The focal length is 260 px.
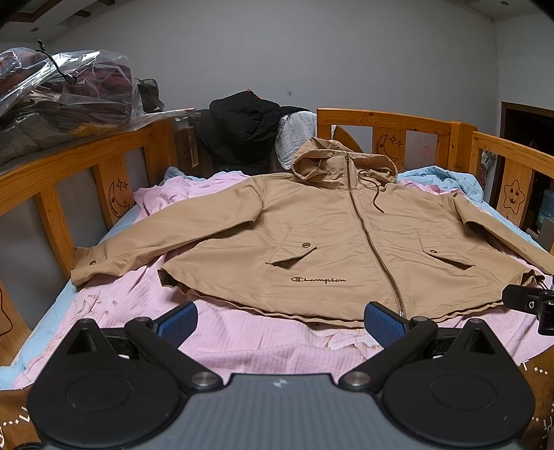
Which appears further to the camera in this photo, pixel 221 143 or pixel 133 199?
pixel 221 143

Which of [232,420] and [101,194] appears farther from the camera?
[101,194]

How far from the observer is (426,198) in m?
0.612

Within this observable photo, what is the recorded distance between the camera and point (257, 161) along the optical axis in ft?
3.457

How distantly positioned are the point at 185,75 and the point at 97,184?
6.486ft

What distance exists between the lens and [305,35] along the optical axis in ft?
5.891

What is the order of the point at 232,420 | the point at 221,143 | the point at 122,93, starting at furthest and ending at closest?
the point at 221,143 > the point at 122,93 > the point at 232,420

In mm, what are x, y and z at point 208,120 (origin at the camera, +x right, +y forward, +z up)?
(-291, 1018, 447)

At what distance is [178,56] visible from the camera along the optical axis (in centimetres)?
186.5

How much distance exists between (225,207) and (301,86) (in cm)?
190.5

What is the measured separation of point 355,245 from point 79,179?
0.568 meters

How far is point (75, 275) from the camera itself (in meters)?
0.303

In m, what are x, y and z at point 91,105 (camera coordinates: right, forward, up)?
(-0.358, 0.368, 0.236)

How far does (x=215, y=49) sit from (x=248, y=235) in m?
2.166

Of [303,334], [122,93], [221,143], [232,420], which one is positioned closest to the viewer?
[232,420]

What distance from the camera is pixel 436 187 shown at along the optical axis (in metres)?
0.714

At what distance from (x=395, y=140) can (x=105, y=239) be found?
0.863 meters

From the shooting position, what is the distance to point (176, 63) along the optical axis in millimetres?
1890

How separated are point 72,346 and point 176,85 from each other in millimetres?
2479

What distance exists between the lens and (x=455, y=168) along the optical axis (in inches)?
29.39

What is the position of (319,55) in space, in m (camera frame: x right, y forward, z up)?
(0.360, 1.878, 1.482)

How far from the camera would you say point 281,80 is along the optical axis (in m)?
1.987
